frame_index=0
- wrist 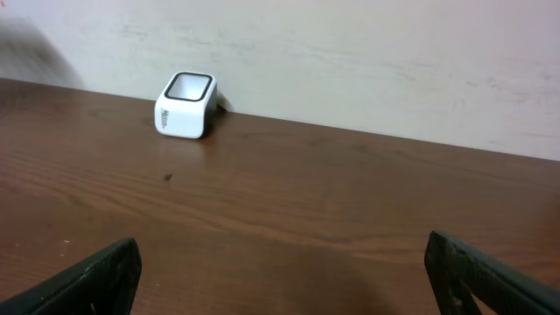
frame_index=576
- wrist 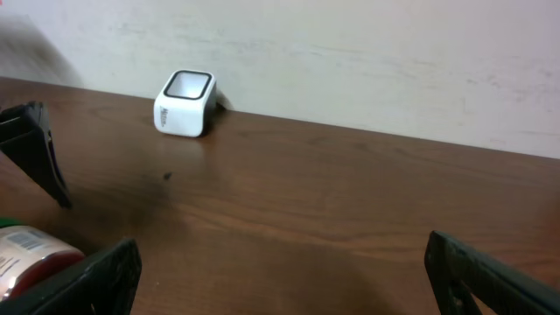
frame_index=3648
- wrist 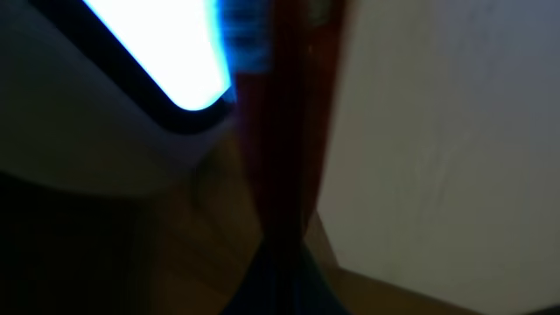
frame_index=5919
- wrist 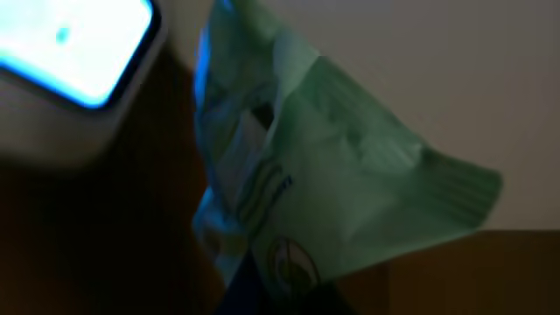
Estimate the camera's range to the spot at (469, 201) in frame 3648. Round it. Around 11 in.
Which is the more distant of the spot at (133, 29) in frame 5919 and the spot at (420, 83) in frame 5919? The spot at (420, 83) in frame 5919, by depth.
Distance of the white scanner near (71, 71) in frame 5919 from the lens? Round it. About 6 in from the camera.
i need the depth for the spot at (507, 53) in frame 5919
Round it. Roughly 9 in.
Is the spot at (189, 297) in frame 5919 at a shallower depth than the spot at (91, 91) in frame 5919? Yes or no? No.
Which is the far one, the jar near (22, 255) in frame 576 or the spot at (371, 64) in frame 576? The spot at (371, 64) in frame 576 is farther.
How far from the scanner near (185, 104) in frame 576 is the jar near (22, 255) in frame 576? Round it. About 13 in, straight-line.
